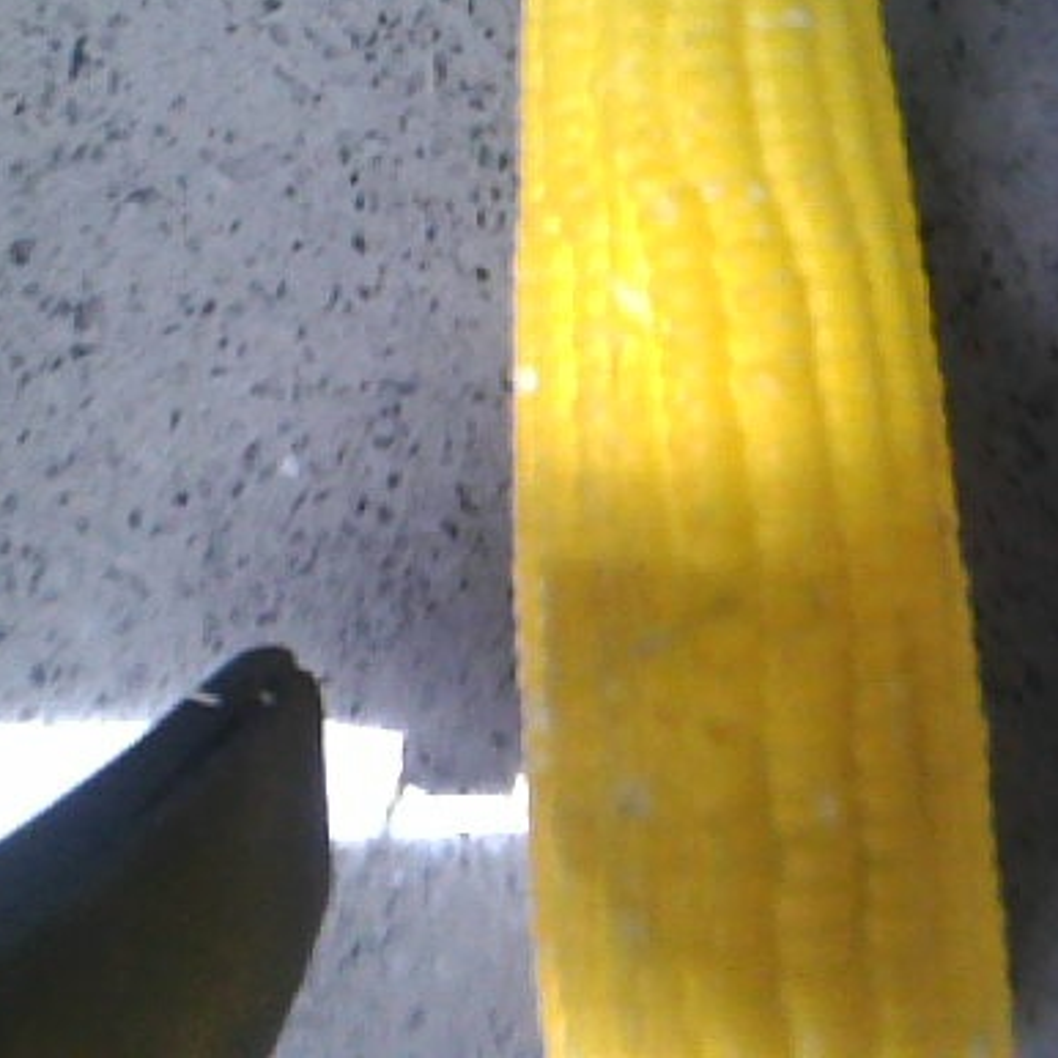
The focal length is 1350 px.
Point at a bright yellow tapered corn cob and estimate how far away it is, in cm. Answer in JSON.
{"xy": [760, 763], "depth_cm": 13.2}
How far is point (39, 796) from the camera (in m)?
0.176
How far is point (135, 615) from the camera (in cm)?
17.7
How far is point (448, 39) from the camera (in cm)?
18.1
